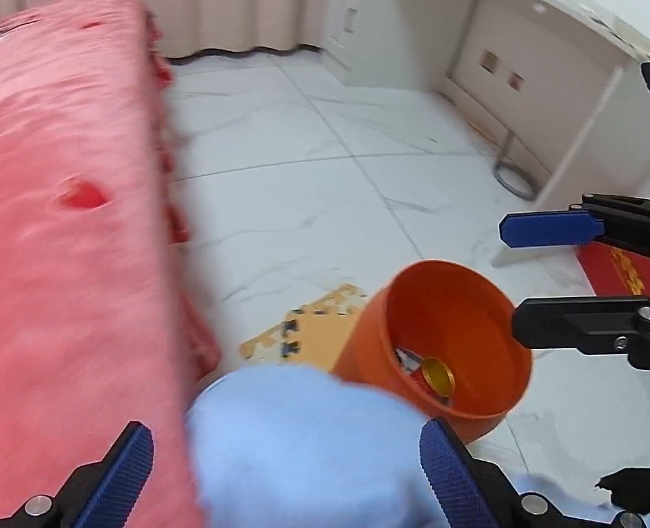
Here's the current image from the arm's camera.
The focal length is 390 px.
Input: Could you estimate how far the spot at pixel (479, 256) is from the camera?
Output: 104.8 cm
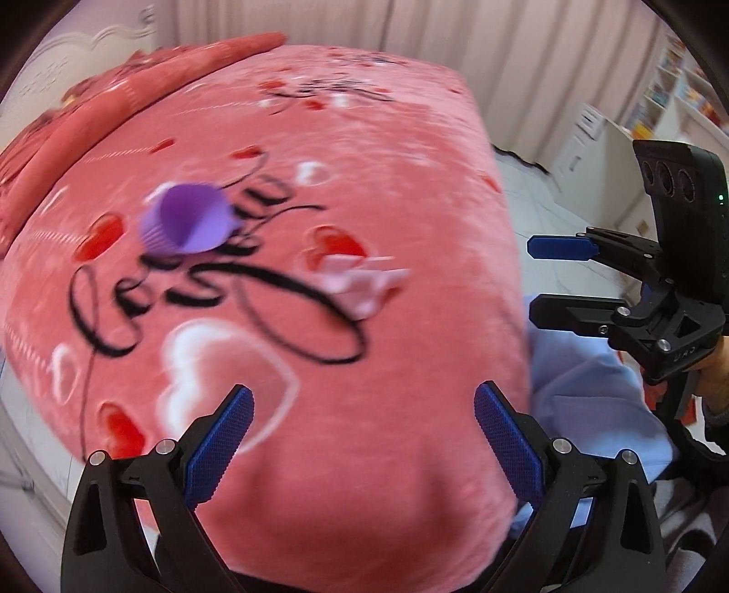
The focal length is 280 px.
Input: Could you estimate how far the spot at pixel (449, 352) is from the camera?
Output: 20.1 cm
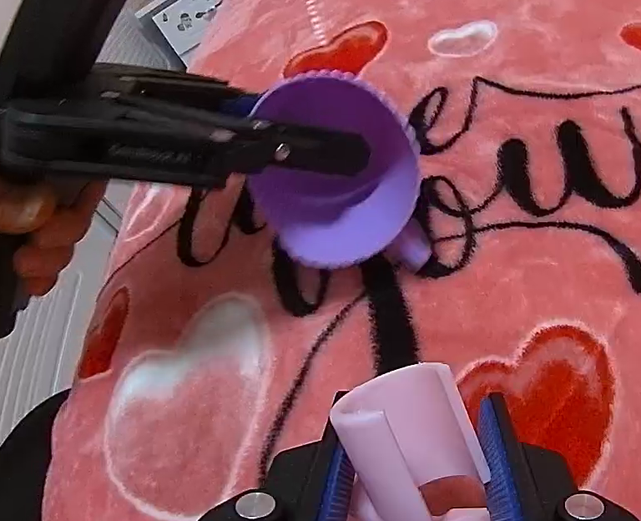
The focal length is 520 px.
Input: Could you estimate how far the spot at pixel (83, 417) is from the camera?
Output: 24.6 cm
